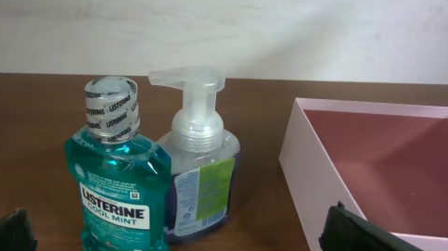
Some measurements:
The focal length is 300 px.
Query: Relative to the gripper, how far over to the left or right is the teal mouthwash bottle located at <117, 160>? Use a full sentence.
Result: To be in line with the teal mouthwash bottle located at <117, 160>, the fingertips should slide 4 centimetres left.
Query: Along the approach direction, how far must the gripper still advance to reach the teal mouthwash bottle located at <117, 160>? Use a full sentence.
Result: The gripper's remaining advance to be level with the teal mouthwash bottle located at <117, 160> is 8 centimetres.
Query: Tell me whether the box located at <380, 157> is left or right of the end effector. Use a full sentence.
Result: The box located at <380, 157> lies to the gripper's right.
Query: How far away along the pointing direction is the box located at <380, 157> from the gripper fingertips? Use a full sentence.
Result: The remaining forward travel before the fingers are even with the box located at <380, 157> is 25 centimetres.
Query: Is the pump soap bottle located at <201, 146> less than 9 centimetres away from the gripper tips or not?
Result: Nope.
